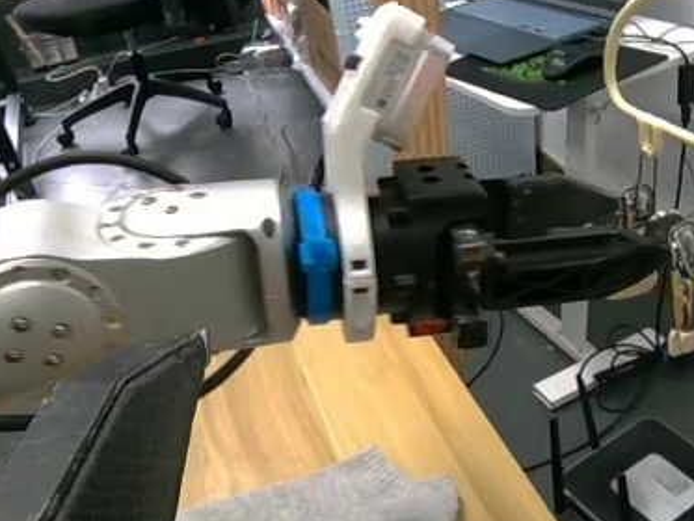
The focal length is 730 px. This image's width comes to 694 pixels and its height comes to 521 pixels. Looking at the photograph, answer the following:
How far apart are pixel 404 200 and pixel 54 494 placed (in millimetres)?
199

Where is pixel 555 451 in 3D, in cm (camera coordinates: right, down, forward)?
(30.6, 28.0, 104.9)

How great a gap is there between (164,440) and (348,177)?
0.18 m

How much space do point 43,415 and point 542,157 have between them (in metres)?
1.76

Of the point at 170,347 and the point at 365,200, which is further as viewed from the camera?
the point at 365,200

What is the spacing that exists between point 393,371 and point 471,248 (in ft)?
0.95

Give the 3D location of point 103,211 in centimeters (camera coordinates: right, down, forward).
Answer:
(-7.9, -1.6, 24.4)

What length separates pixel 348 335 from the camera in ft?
0.86

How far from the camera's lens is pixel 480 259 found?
249mm

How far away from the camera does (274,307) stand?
0.25 m

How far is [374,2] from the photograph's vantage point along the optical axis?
0.49 m

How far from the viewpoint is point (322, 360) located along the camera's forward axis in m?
0.55

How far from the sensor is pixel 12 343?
0.23 m

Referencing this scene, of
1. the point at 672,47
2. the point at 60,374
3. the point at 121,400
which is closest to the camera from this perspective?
the point at 121,400

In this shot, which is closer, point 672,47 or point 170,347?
point 170,347

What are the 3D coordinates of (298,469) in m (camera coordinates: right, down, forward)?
(-0.030, 0.132, 0.463)

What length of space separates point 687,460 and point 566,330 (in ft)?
1.04

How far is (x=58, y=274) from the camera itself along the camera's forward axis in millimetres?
222

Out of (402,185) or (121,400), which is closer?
(121,400)

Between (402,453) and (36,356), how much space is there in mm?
280

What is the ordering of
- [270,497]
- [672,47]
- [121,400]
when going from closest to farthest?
1. [121,400]
2. [270,497]
3. [672,47]

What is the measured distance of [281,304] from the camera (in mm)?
251

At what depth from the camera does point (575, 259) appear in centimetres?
25.7
